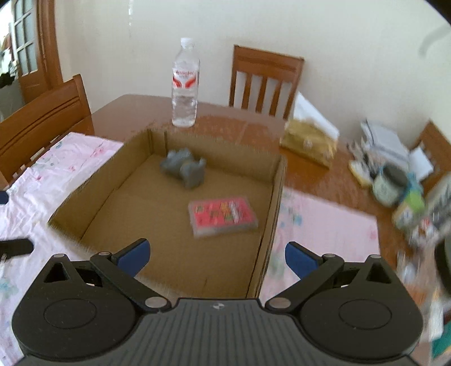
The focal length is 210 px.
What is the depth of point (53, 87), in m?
1.329
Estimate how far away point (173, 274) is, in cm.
23.4
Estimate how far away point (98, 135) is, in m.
0.461
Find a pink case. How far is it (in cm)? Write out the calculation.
Position in the image: (222, 216)
Endpoints: (190, 220), (253, 210)
Apparent span = √((253 - 190)² + (220 - 210)²) = 64 px
Physical span ≈ 8.9 cm
Distance = focal length · physical span / apparent span = 210 · 8.9 / 64 = 29.2 cm
